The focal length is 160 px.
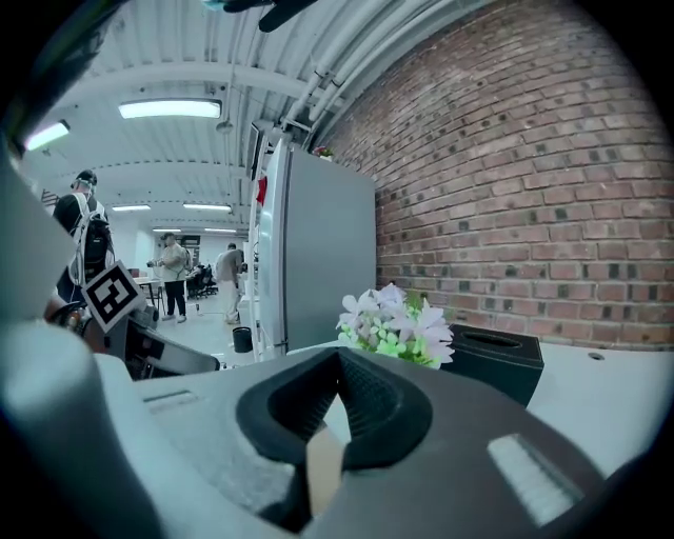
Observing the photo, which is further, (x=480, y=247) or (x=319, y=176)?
(x=319, y=176)

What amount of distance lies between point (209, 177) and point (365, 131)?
10.313ft

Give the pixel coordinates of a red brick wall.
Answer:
(527, 158)

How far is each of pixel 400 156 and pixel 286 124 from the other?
1.46 m

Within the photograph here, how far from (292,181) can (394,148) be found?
655 mm

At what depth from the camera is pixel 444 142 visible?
0.53 metres

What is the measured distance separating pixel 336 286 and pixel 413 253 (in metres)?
0.40

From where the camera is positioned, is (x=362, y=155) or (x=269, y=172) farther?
(x=362, y=155)

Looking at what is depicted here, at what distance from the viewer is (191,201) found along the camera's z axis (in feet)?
8.81

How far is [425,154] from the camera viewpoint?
0.63 m

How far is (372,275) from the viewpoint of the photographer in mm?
831

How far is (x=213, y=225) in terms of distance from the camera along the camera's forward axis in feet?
10.16

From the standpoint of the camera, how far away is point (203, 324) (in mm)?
1848

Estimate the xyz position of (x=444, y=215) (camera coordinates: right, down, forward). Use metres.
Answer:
(0.463, -0.221, 0.584)

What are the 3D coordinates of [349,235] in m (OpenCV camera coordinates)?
(0.065, -0.152, 0.748)

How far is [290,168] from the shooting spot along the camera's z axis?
0.58 m

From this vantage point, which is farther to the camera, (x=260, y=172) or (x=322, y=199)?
(x=260, y=172)

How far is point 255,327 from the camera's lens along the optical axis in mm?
995
